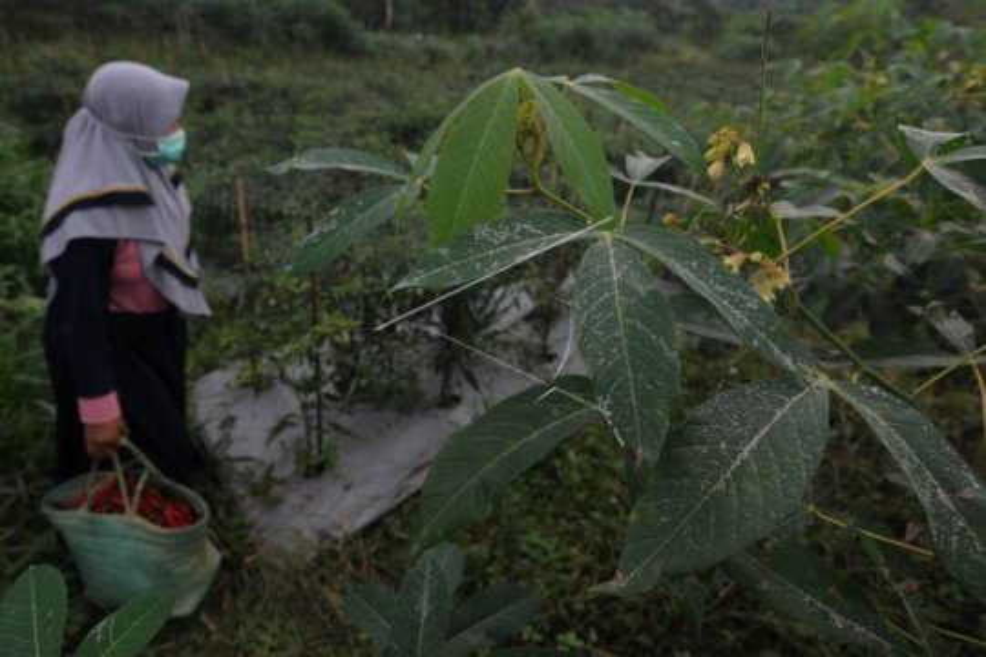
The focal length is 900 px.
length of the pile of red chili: 0.3 m.
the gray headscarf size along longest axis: 0.6 m.
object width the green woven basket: 0.4 m.
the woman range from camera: 2.0 m.
